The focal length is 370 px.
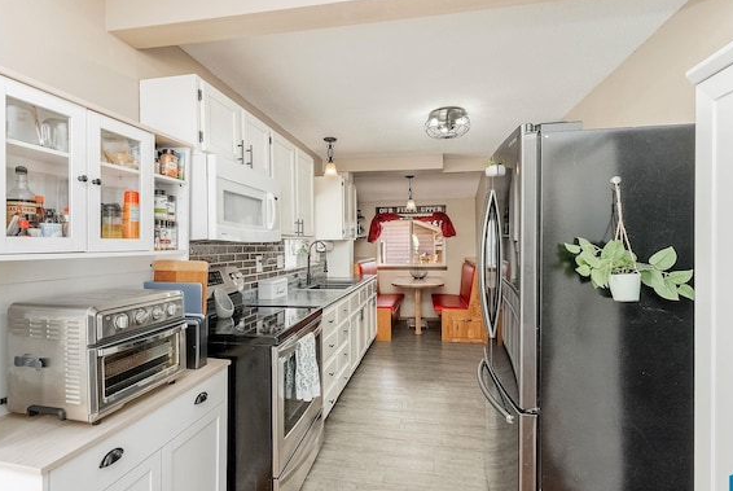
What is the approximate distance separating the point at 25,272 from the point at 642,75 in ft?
10.2

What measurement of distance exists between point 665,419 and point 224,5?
2.39 m

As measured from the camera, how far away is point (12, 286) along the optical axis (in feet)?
4.05

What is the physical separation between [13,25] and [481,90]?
2.59 meters

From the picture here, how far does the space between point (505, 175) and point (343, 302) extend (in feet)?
6.44

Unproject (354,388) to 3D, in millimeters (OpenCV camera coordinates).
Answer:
(-126, 1371, 3577)

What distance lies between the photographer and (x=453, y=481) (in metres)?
2.18

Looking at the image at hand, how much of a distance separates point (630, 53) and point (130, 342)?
297cm

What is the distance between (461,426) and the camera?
2.83 metres

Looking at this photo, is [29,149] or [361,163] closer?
[29,149]

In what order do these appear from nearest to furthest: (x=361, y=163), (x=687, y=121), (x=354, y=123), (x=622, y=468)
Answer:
(x=622, y=468) → (x=687, y=121) → (x=354, y=123) → (x=361, y=163)

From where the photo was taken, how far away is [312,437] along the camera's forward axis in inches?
90.0

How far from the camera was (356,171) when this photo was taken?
484cm

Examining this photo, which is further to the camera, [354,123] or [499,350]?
[354,123]

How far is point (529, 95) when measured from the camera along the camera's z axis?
289 centimetres

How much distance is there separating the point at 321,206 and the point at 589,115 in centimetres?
271

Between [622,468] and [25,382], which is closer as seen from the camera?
[25,382]

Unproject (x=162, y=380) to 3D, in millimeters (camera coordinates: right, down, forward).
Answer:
(-758, 499, 1357)

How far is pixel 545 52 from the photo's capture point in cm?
226

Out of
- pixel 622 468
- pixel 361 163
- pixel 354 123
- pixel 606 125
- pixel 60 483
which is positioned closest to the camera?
pixel 60 483

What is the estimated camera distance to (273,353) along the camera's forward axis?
1.75m

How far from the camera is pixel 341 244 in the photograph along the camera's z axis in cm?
508

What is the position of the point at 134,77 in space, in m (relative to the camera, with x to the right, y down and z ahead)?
(-1.15, -0.83, 1.82)
